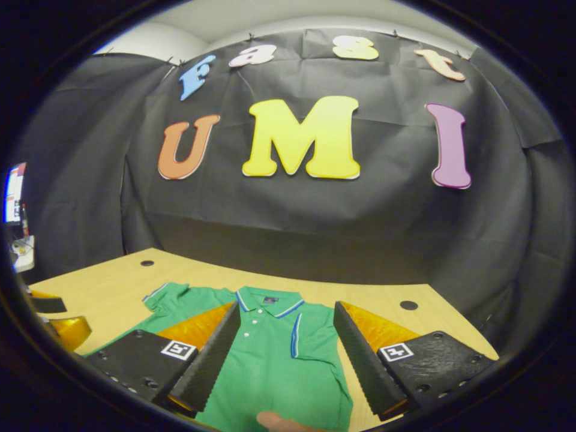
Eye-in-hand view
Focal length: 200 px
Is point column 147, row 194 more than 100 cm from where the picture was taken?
no
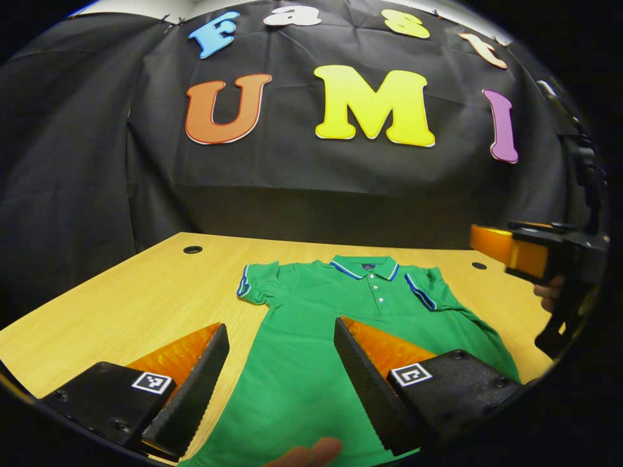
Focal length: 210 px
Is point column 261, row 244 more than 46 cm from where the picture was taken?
yes
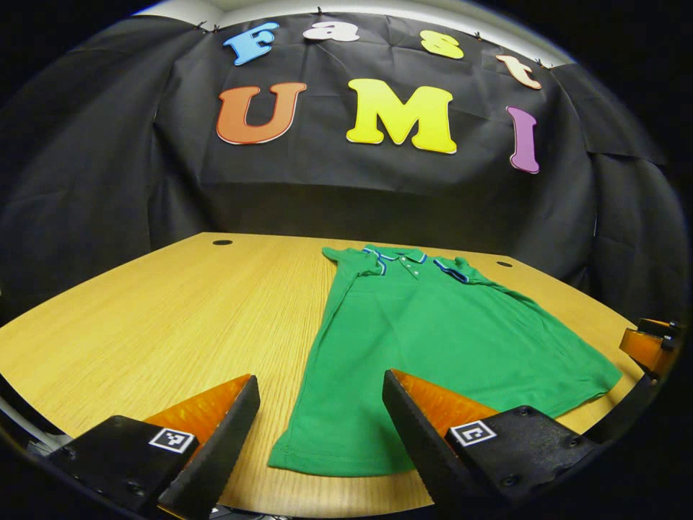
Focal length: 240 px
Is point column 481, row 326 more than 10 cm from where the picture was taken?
yes
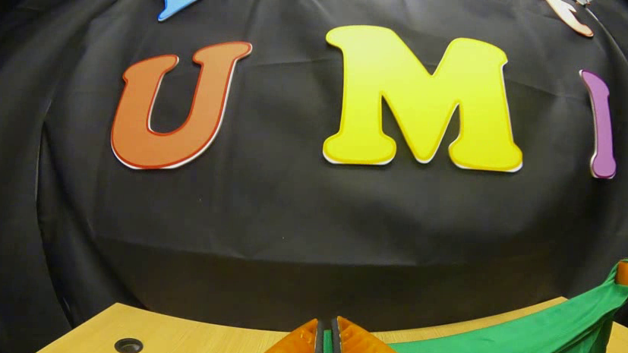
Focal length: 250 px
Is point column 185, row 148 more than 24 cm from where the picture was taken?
yes
